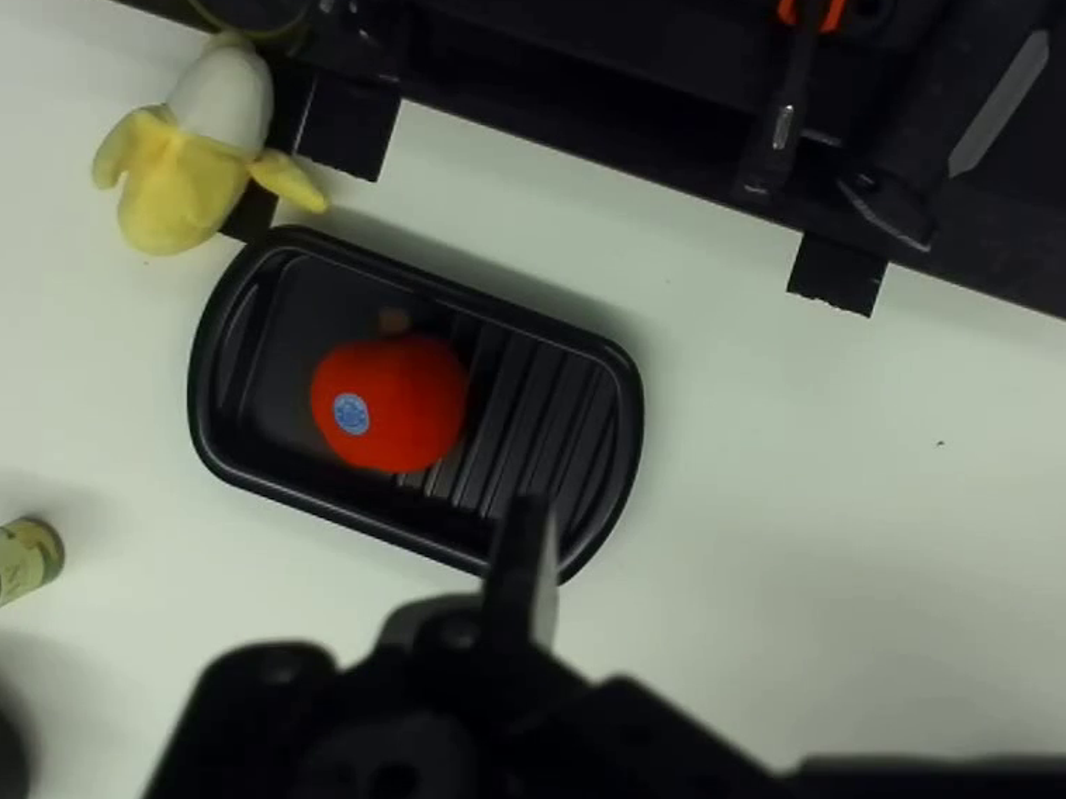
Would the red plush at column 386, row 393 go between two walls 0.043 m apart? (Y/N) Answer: N
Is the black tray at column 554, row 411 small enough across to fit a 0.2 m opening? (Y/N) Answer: Y
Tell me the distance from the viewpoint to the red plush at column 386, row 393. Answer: approx. 0.522 m
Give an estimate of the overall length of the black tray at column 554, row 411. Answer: approx. 0.256 m
